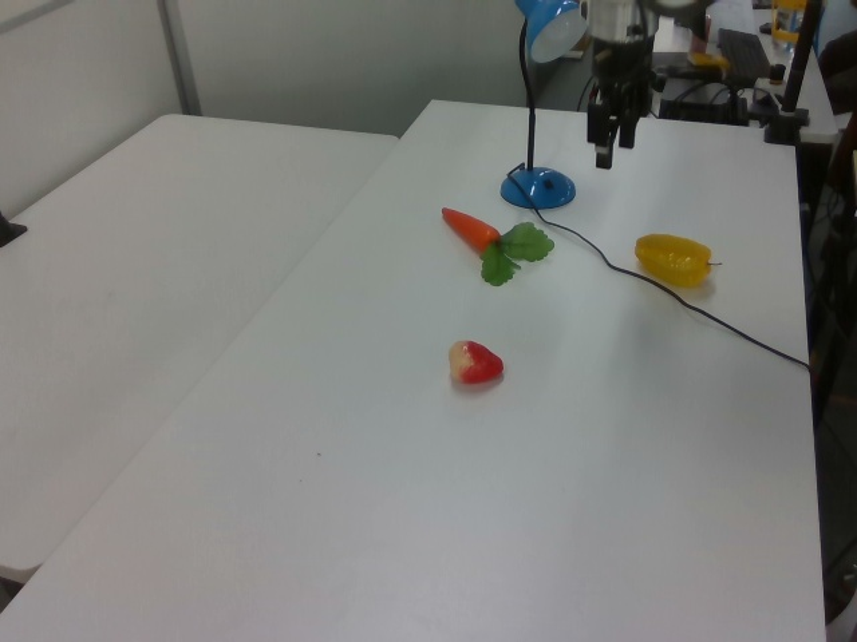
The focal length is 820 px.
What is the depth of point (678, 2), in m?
0.865
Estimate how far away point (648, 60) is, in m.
1.035
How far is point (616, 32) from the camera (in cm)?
99.7
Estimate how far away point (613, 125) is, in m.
1.073
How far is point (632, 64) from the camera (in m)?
1.024
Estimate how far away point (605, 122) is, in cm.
104.2
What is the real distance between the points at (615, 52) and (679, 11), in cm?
14.8
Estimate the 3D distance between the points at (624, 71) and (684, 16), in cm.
14.6
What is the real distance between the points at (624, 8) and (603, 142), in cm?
16.5
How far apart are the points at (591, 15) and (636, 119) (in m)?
0.173
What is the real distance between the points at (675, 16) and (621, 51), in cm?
12.4
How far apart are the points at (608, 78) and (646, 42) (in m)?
0.062
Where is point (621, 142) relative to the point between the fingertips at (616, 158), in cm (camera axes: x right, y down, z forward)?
1.2, -2.7, 2.1
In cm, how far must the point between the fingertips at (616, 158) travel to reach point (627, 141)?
3.6
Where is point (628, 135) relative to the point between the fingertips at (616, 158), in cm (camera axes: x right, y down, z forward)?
1.9, -3.4, 0.9
